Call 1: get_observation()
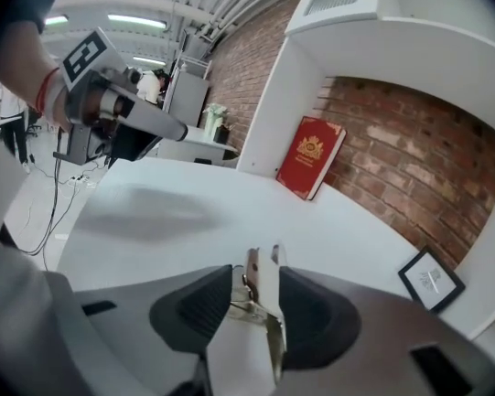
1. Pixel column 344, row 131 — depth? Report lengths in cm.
roughly 34.6 centimeters
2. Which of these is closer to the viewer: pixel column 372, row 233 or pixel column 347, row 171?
pixel column 372, row 233
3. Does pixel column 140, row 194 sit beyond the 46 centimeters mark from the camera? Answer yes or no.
no
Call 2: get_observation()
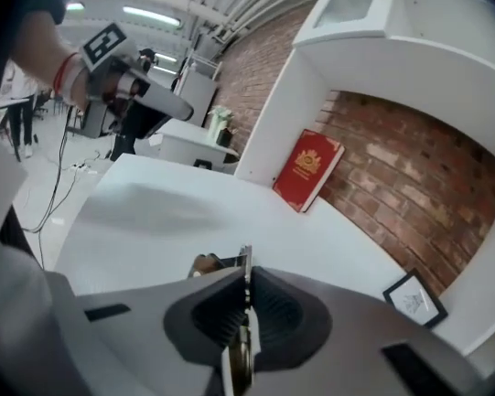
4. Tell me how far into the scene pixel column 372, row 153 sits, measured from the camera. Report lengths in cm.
roughly 36.9 centimeters
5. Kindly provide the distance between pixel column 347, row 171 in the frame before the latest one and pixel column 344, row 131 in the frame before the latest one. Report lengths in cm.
roughly 16.6 centimeters
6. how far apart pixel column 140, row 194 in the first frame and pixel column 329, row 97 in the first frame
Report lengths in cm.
roughly 75.6 centimeters
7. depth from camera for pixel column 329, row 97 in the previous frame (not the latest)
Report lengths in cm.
roughly 47.3 centimeters
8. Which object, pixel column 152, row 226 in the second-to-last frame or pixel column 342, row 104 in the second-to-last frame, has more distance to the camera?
pixel column 342, row 104 in the second-to-last frame
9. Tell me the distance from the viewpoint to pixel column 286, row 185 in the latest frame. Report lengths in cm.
roughly 51.7 centimeters
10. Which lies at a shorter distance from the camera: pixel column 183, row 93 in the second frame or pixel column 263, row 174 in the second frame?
pixel column 263, row 174 in the second frame
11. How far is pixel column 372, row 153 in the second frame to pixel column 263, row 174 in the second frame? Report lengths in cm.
roughly 42.8 centimeters
